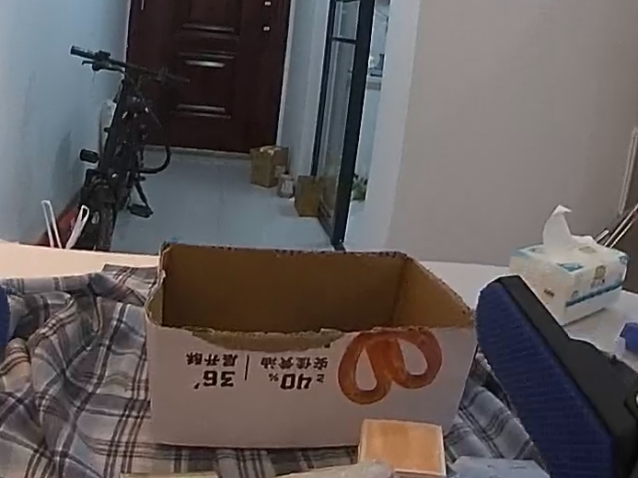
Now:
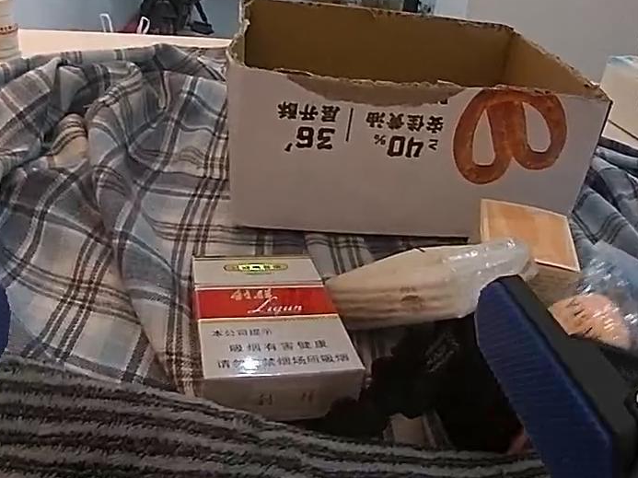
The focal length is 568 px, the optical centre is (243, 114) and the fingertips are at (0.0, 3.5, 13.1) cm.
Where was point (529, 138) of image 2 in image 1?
[407, 365]
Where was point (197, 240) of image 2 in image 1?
[125, 455]
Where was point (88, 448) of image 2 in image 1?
out of view
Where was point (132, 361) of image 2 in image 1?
out of view
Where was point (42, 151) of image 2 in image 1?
out of view
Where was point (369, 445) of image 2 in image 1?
out of view
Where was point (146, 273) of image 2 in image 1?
out of view
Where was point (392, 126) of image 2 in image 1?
[283, 367]
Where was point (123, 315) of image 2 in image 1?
out of view
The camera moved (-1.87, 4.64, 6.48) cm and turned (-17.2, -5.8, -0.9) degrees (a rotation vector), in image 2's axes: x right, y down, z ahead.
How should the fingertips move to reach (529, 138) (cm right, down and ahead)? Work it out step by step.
In image 1: (407, 365)
Lens distortion: too large to triangulate
Estimated depth: about 27.7 cm
Right of the camera: about 15.4 cm
Down from the camera: about 1.3 cm
Offset = (right, down, depth) - fingertips = (15.4, 1.3, 27.7) - (0.0, 3.5, 13.1) = (15.4, -2.2, 14.6) cm
Between the fingers? no
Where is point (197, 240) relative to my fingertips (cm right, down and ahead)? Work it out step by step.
In image 1: (125, 455)
Lens distortion: too large to triangulate
Estimated depth: about 29.5 cm
Right of the camera: about -2.4 cm
Down from the camera: about 6.7 cm
Offset = (right, down, depth) - fingertips = (-2.4, 6.7, 29.5) - (0.0, 3.5, 13.1) = (-2.4, 3.2, 16.4) cm
Between the fingers? no
